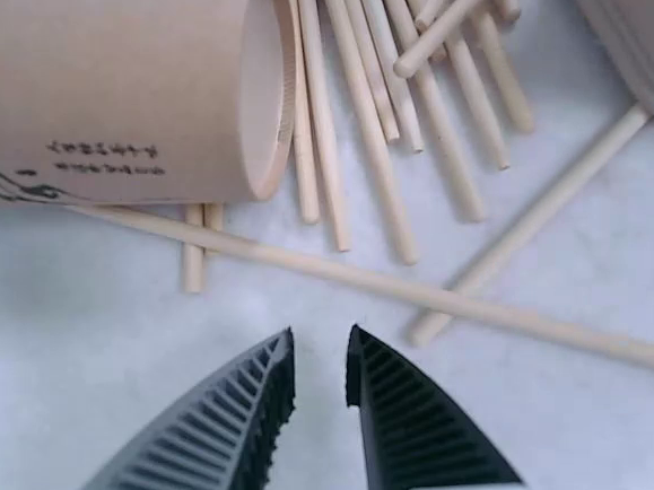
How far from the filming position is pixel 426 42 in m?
0.164

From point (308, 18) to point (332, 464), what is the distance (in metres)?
0.150

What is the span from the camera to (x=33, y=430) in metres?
0.178

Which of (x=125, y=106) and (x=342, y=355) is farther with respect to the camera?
(x=342, y=355)

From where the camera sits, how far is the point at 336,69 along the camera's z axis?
18.3cm

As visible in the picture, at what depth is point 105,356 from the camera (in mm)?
179

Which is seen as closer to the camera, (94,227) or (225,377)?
(225,377)

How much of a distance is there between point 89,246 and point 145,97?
0.310 ft

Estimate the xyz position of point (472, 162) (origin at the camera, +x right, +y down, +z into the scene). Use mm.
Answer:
(50, -28, 178)

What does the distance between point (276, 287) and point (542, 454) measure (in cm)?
10.2

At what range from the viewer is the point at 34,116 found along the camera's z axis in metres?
0.109

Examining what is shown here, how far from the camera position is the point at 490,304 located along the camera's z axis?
166 millimetres

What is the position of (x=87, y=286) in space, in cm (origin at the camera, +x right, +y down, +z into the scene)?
(-8.6, 1.5, 18.2)

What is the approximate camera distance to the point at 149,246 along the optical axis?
0.182m

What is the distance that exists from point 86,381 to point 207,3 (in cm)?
13.6

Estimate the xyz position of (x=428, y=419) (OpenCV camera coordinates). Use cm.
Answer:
(2.0, 3.4, 10.2)

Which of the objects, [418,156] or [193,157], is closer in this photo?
[193,157]

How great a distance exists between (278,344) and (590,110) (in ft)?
0.423

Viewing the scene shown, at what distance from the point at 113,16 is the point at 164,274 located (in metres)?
0.097

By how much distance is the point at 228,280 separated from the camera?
17.9cm

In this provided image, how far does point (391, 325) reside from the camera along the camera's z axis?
17.4 cm
